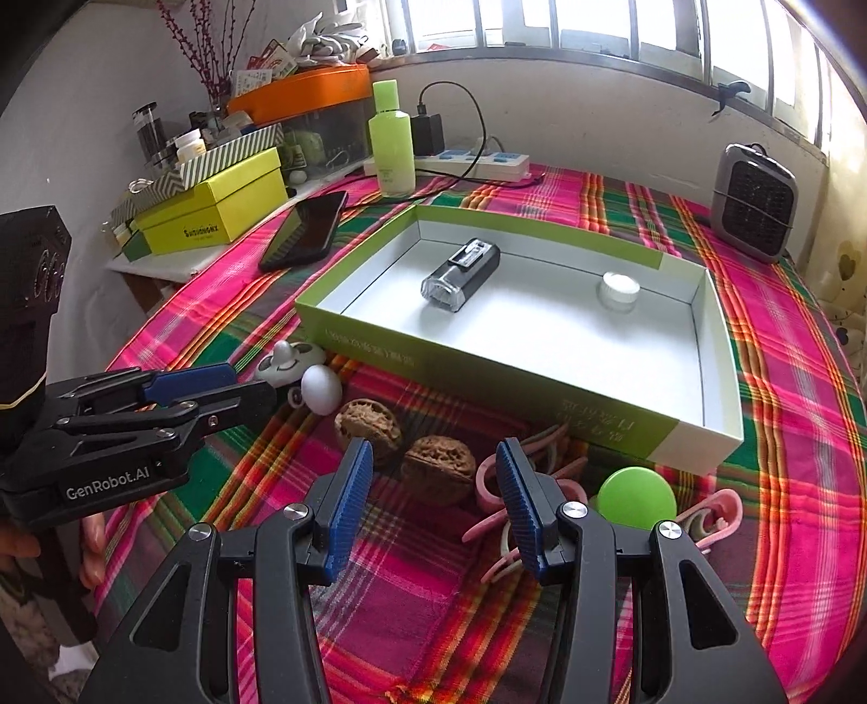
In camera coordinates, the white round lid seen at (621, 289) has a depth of 18.4 centimeters.
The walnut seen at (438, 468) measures 2.8 centimeters across.
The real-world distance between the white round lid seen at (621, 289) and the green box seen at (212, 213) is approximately 46.4 centimeters.
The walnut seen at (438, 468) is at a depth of 12.1 centimeters.
